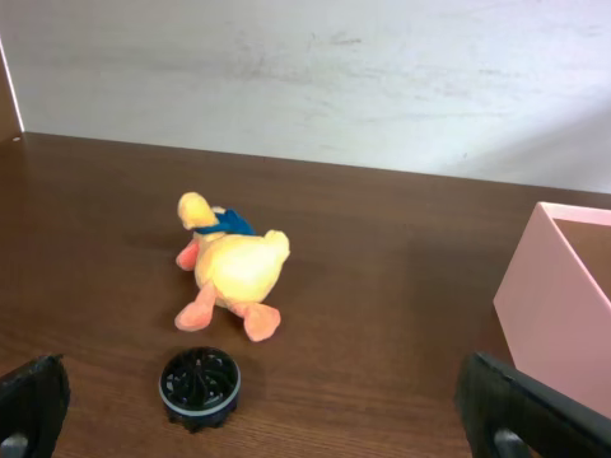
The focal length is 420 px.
**Question:** In the image, is the yellow plush duck down or up with respect to the small black round toy?
**Answer:** Up.

**Question:** Is the small black round toy narrow enough to fit between fingers with a 0.08 m opening? Write 1 for yes and 0 for no.
**Answer:** 1

